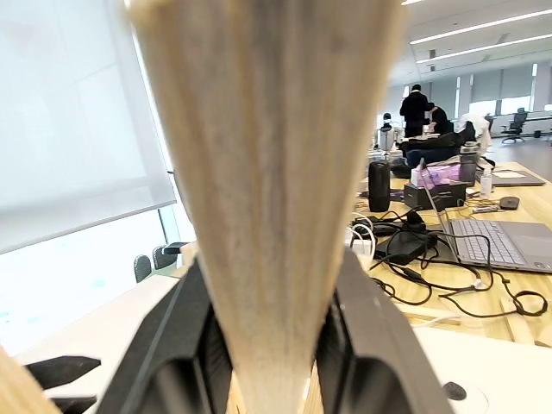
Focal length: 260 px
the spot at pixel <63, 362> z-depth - 22.9 centimeters.
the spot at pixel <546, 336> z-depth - 38.7 centimeters.
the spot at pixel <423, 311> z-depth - 48.1 centimeters.
